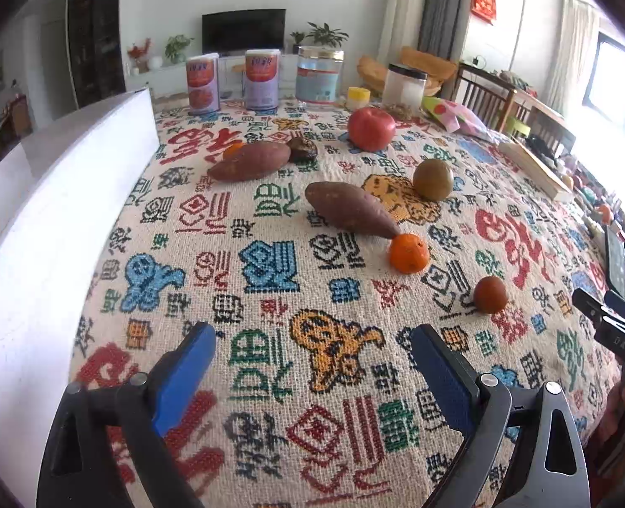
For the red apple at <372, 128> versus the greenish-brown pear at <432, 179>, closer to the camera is the greenish-brown pear.
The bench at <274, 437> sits 11.6 cm from the camera.
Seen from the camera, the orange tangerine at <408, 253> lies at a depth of 18.6 cm.
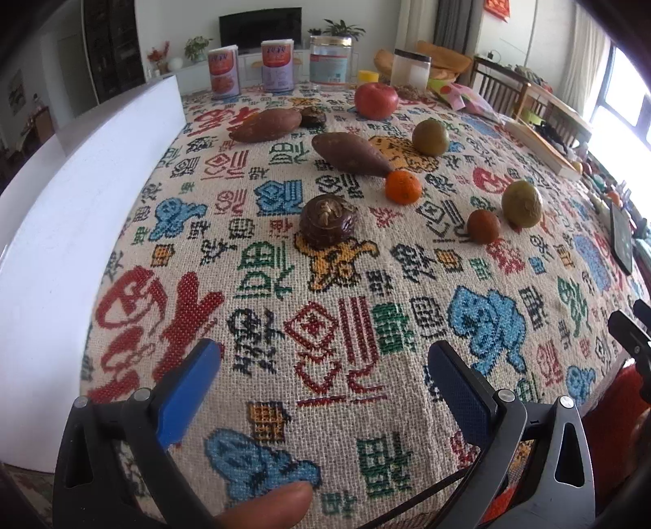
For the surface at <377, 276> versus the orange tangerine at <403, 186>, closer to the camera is the surface at <377, 276>.
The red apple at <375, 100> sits 29.9 cm from the camera.
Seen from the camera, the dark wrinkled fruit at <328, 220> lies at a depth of 17.0 cm.
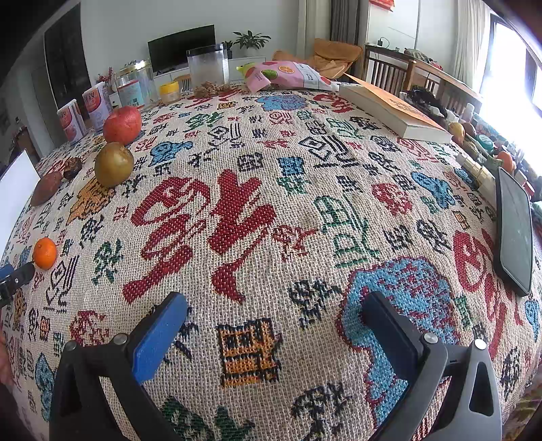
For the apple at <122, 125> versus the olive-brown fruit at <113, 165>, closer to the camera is the olive-brown fruit.
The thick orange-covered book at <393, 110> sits 24.1 cm from the camera.
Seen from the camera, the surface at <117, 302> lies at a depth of 10.5 cm.
